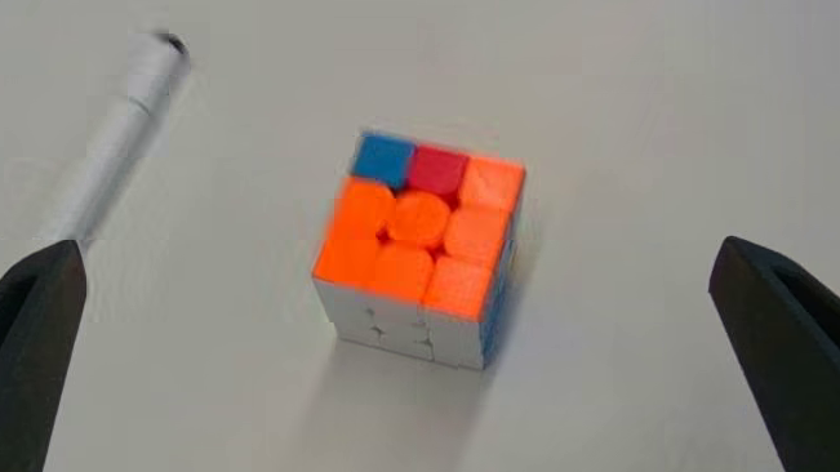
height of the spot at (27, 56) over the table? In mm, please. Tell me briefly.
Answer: The spot at (27, 56) is 0 mm above the table.
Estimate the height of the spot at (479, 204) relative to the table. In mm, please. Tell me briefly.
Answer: The spot at (479, 204) is 55 mm above the table.
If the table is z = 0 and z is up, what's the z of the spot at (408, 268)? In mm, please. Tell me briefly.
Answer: Measured up from the table, the spot at (408, 268) is at 56 mm.
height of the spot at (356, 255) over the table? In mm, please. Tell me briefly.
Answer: Measured up from the table, the spot at (356, 255) is at 56 mm.
